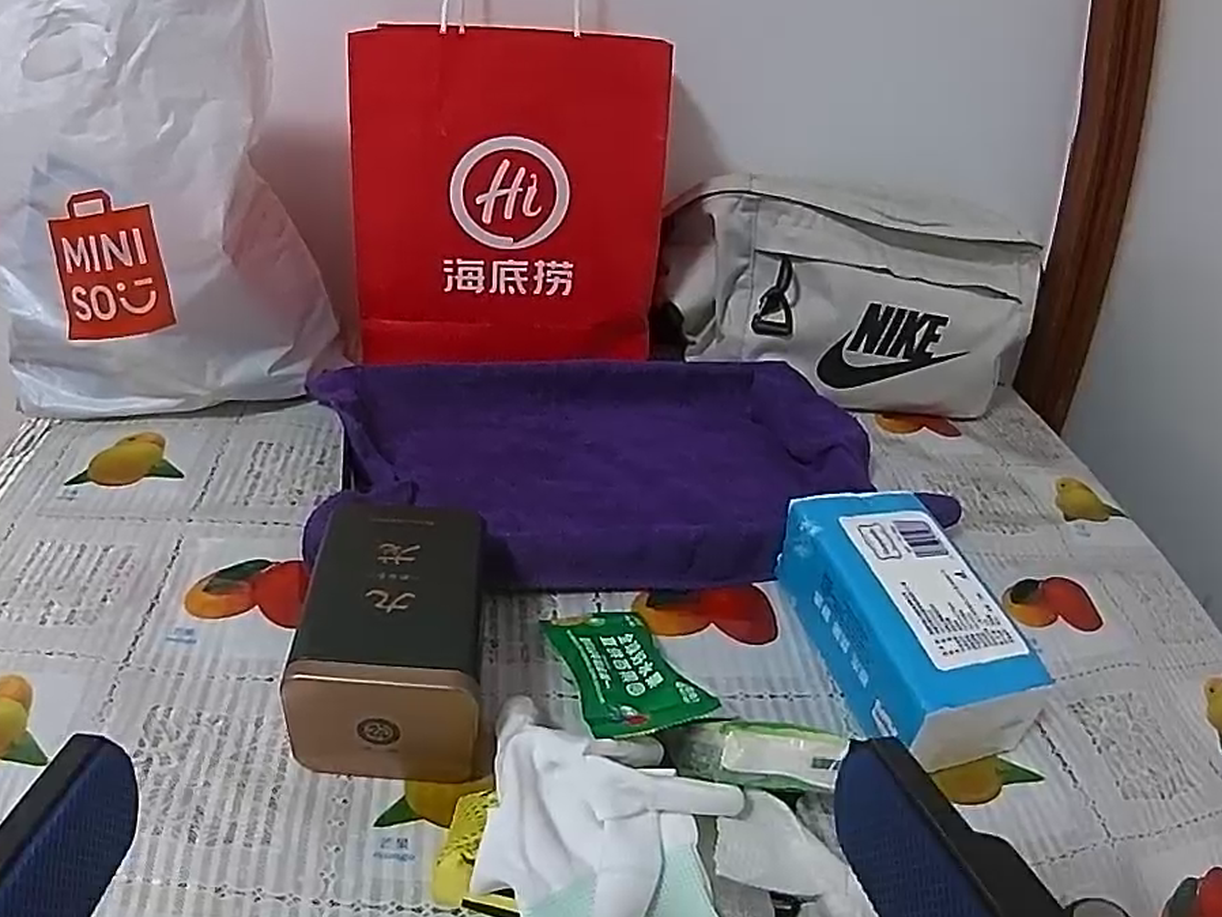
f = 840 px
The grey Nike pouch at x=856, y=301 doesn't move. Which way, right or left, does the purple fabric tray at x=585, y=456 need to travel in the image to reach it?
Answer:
right
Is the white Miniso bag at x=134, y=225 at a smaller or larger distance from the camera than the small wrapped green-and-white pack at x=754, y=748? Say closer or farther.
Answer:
farther
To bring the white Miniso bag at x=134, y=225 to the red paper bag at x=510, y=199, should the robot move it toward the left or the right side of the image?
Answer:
right
